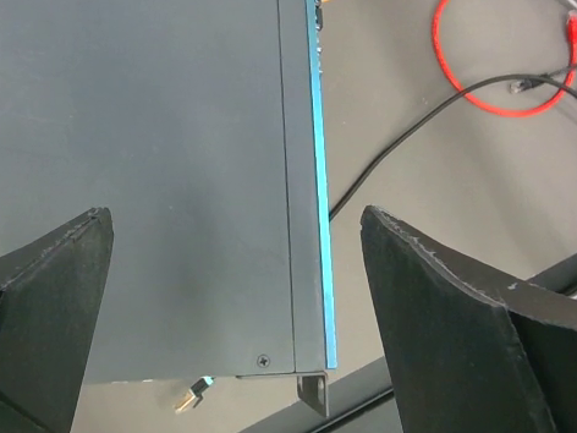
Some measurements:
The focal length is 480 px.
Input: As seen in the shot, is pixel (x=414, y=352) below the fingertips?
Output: yes
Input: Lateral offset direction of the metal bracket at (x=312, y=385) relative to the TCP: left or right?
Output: right
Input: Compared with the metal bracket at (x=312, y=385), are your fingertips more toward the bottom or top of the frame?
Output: top
